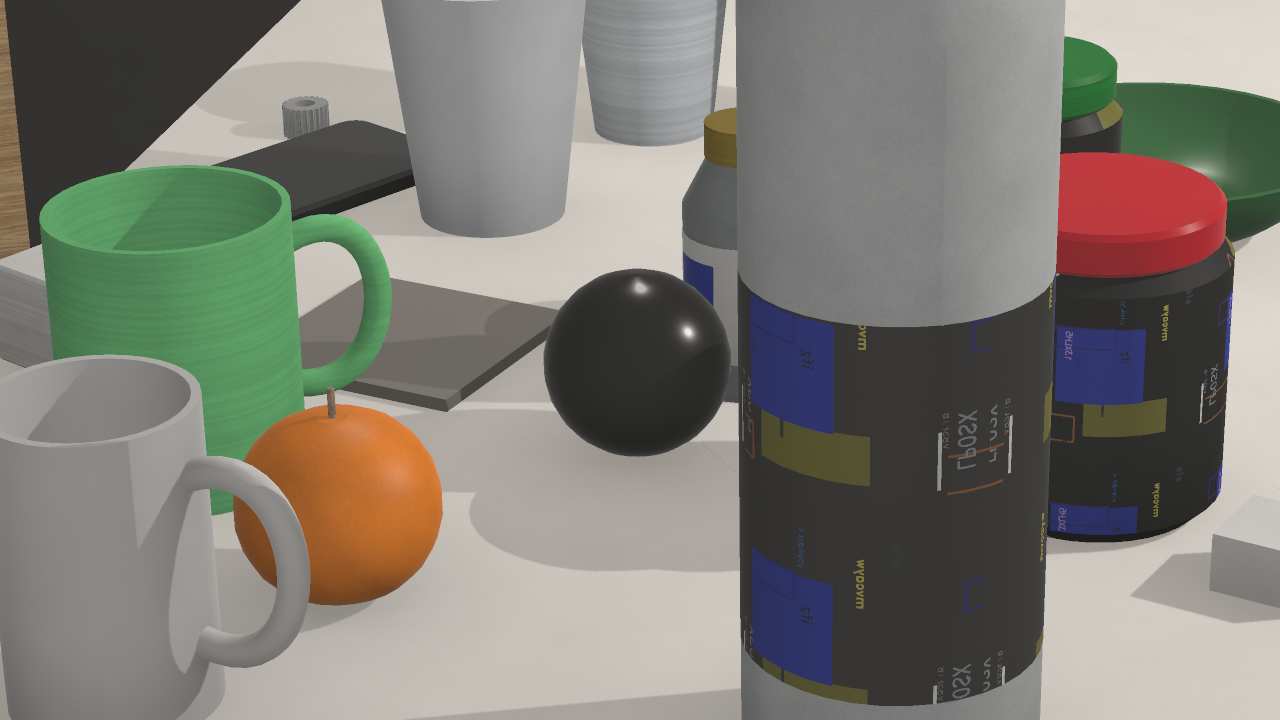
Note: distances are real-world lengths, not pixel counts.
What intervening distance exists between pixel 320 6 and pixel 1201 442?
70.9cm

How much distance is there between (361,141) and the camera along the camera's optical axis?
1414mm

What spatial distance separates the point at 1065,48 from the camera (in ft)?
3.841

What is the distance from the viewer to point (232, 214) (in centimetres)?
112.7

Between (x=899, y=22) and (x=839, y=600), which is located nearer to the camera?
(x=899, y=22)

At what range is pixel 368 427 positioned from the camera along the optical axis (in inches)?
39.73

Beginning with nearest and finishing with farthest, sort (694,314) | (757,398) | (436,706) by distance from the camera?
(757,398) < (436,706) < (694,314)

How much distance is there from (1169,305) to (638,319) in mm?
185

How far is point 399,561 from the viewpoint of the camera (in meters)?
1.006

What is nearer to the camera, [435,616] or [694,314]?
[435,616]

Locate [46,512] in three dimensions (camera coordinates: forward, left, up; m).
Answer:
(0.916, 0.172, -0.044)

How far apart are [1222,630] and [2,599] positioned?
0.380 m

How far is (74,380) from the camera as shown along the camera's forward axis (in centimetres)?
96.6

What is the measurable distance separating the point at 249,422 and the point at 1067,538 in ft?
0.923

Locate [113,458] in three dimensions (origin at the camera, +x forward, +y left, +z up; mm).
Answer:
(910, 152, -28)

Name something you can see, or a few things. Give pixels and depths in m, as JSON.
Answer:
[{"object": "tile", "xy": [427, 341], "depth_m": 1.213}, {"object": "jar", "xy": [1137, 347], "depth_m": 1.024}]

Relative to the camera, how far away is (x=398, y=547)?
1.003 metres

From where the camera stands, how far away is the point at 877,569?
2.839ft
